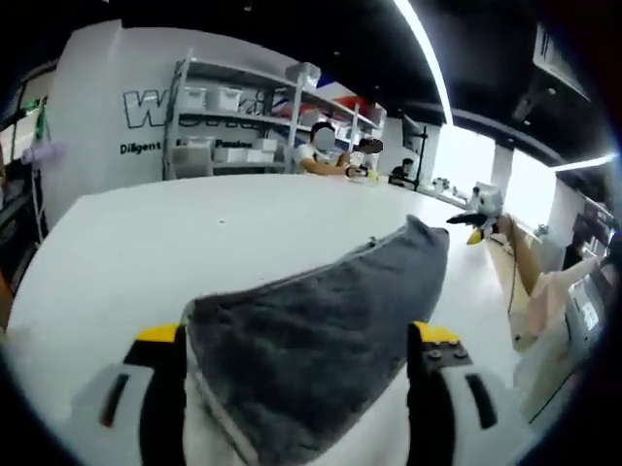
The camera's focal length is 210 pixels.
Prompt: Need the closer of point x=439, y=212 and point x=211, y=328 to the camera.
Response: point x=211, y=328

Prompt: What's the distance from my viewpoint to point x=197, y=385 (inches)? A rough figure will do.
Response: 4

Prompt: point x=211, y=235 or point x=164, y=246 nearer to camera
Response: point x=164, y=246

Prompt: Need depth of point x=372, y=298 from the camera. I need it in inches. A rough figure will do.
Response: 9

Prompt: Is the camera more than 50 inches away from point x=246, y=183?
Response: No.

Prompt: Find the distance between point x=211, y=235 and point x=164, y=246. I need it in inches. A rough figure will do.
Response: 4

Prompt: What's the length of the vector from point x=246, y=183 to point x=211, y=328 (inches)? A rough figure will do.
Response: 31

